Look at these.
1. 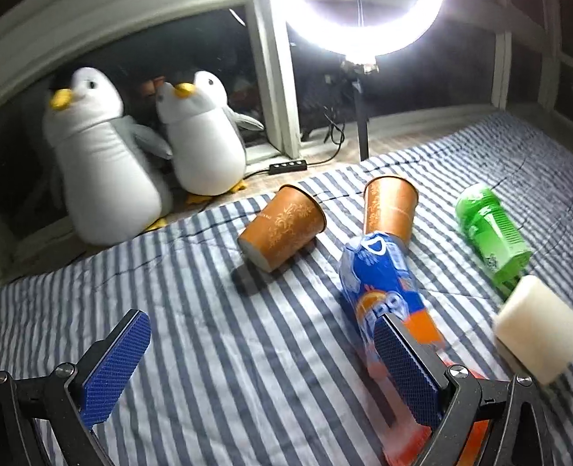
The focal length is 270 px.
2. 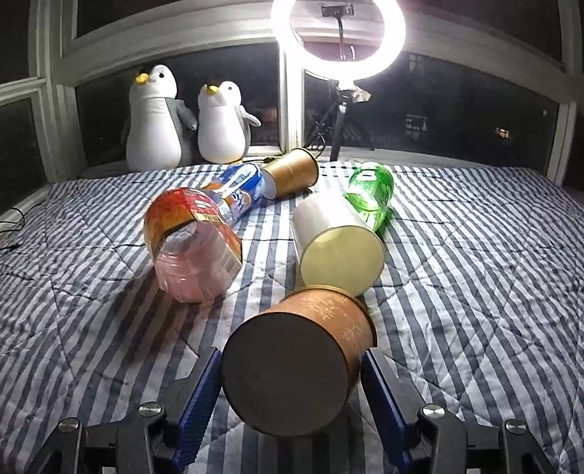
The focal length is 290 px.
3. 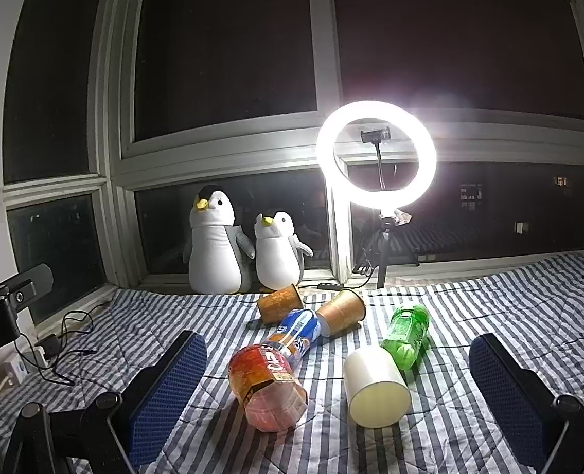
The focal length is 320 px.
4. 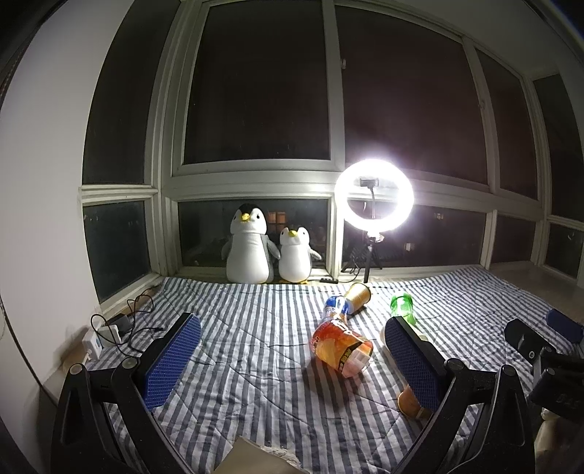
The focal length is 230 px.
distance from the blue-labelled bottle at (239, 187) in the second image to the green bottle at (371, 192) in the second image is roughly 16.2 centimeters
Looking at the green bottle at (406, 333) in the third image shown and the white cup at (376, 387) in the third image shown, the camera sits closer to the white cup.
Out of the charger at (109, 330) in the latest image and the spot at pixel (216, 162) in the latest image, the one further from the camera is the spot at pixel (216, 162) in the latest image.
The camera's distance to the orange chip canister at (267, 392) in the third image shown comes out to 32.4 centimeters.
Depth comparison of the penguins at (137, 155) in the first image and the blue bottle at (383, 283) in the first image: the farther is the penguins.
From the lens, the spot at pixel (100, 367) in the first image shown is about 6.6 centimeters away.
